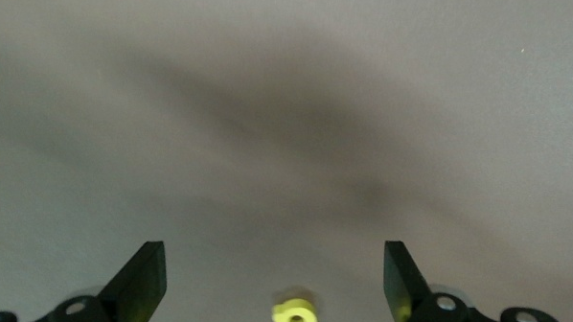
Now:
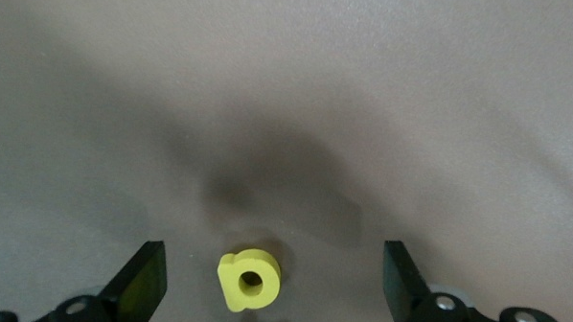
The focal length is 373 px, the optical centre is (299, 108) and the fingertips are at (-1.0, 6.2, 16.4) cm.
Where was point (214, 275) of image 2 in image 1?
[271, 318]
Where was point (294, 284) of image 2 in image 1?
[326, 314]
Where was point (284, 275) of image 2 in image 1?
[318, 311]
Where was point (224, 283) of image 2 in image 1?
out of view
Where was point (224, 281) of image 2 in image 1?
out of view
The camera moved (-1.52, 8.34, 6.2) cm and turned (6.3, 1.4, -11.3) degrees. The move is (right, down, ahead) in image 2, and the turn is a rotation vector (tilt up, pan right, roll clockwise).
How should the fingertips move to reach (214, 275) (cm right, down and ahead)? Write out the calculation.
In image 1: (271, 318)
Lens distortion: small
With the camera's turn undone = (271, 318) rotated by (-6.3, -1.4, 11.3) degrees = (212, 365)
Shift in y = 365 - 275 = 90 px
Pixels from centre = 365 - 108 = 257 px
Depth = (focal length * move down - pixels from centre * move ahead) / shift = (373 * 8.34 - 257 * 6.2) / 90 = (3110.82 - 1593.4) / 90 = 1517.42 / 90 = 16.9 cm
Right of the camera = (x - centre x) * depth / focal length = (214 - 299) * 16.9 / 373 = -3.9 cm
Down from the camera = (y - centre y) * depth / focal length = (275 - 108) * 16.9 / 373 = 7.6 cm
Offset = (right, down, depth) - fingertips = (-3.9, 7.6, 16.9) - (-1.0, 6.2, 16.4) = (-2.9, 1.4, 0.5) cm
Between the fingers? maybe
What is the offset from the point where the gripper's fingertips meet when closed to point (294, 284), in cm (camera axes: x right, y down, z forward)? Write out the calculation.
In image 1: (326, 314)
Lens distortion: small
With the camera's turn undone = (326, 314) rotated by (-6.3, -1.4, 11.3) degrees = (270, 371)
Shift in y = 371 - 284 = 87 px
Pixels from centre = 371 - 108 = 263 px
Depth = (focal length * move down - pixels from centre * move ahead) / shift = (373 * 8.34 - 263 * 6.2) / 87 = (3110.82 - 1630.6) / 87 = 1480.22 / 87 = 17.0 cm
Right of the camera = (x - centre x) * depth / focal length = (294 - 299) * 17.0 / 373 = -0.2 cm
Down from the camera = (y - centre y) * depth / focal length = (284 - 108) * 17.0 / 373 = 8.0 cm
Offset = (right, down, depth) - fingertips = (-0.2, 8.0, 17.0) - (-1.0, 6.2, 16.4) = (0.8, 1.8, 0.6) cm
Between the fingers? no
